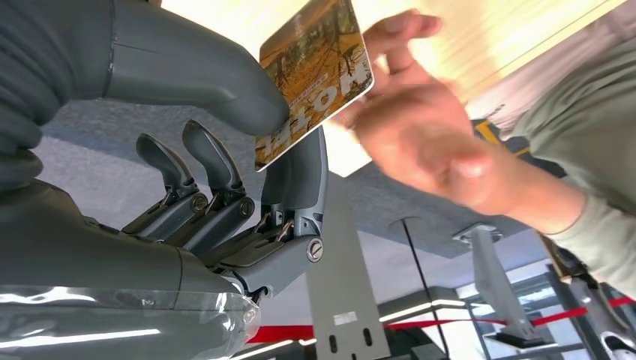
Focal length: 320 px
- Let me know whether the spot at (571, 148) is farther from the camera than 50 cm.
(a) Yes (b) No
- a
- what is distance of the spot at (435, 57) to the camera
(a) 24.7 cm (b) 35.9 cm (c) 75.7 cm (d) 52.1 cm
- b
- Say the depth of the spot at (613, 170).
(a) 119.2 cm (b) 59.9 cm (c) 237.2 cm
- b
